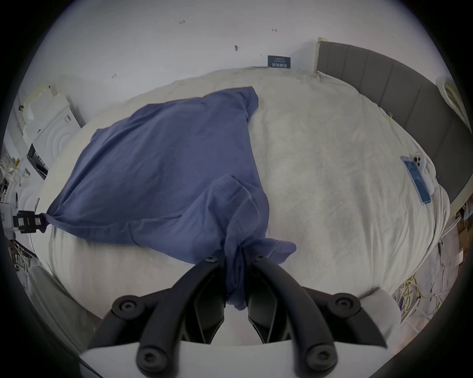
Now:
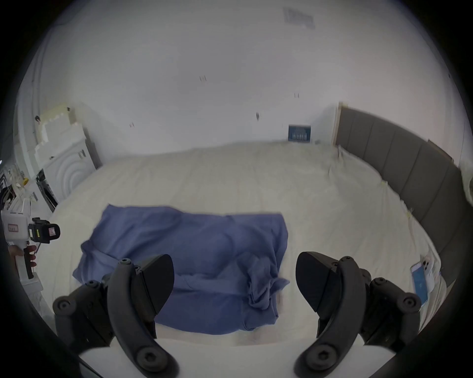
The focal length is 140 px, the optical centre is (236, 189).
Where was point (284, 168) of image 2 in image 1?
[259, 77]
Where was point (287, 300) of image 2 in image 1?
[261, 136]
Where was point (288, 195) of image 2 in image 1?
[261, 86]
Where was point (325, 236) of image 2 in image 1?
[297, 105]
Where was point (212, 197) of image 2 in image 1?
[191, 94]
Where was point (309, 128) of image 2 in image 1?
[288, 58]
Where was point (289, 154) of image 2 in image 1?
[267, 72]
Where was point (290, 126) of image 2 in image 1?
[270, 56]
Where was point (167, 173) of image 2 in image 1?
[150, 97]
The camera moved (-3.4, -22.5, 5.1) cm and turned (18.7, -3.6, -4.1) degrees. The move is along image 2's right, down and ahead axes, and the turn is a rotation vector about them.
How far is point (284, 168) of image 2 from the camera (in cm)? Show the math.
Match in image 1: (259, 77)
Lens distortion: too large to triangulate
Depth by eye ≈ 58.0 cm
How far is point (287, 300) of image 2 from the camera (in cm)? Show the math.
Match in image 1: (261, 136)
Lens distortion: too large to triangulate
Depth by eye ≈ 20.4 cm
